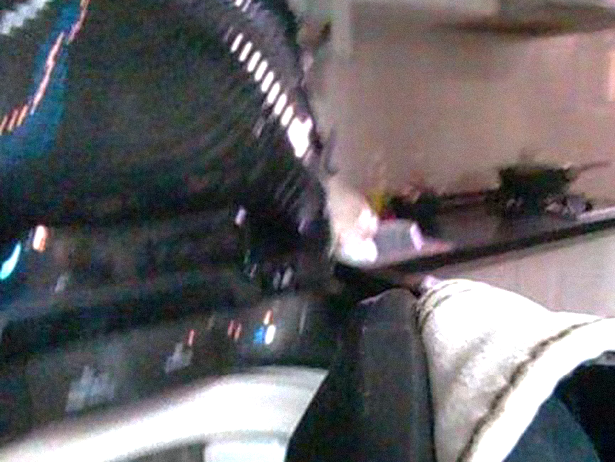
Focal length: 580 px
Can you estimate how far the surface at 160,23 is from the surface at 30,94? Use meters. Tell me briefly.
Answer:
The distance is about 0.126 metres.
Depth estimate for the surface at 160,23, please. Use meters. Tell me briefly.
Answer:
0.539 metres from the camera.
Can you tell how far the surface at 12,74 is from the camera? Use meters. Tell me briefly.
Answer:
0.491 metres from the camera.
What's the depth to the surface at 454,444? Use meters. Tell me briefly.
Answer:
It's about 0.058 metres away.
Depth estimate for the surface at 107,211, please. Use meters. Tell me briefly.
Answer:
0.528 metres from the camera.
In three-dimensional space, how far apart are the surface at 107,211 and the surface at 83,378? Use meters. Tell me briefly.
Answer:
Just about 0.147 metres.
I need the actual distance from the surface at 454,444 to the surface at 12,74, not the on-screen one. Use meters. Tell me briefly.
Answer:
I'd say 0.519 metres.
